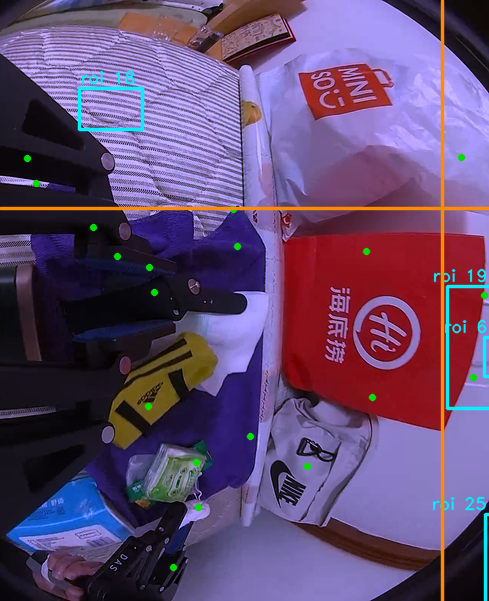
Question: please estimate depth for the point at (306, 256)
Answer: 29.4 cm.

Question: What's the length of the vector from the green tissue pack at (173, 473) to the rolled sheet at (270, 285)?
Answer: 23.8 cm.

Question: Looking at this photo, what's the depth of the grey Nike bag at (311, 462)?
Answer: 27.7 cm.

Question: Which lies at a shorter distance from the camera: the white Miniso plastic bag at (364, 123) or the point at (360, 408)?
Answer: The white Miniso plastic bag at (364, 123).

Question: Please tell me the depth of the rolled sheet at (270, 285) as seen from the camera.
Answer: 25.1 cm.

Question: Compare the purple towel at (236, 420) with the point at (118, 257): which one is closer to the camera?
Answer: The point at (118, 257).

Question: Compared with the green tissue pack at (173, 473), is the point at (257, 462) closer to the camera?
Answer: No.

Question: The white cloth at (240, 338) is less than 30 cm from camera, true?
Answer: Yes.

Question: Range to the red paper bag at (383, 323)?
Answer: 21.5 cm.

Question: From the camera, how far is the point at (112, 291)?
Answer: 10.9 cm.

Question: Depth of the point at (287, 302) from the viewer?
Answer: 31.8 cm.

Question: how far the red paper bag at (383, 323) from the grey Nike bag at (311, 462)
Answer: 24.4 cm.

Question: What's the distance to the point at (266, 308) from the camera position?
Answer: 23.1 cm.

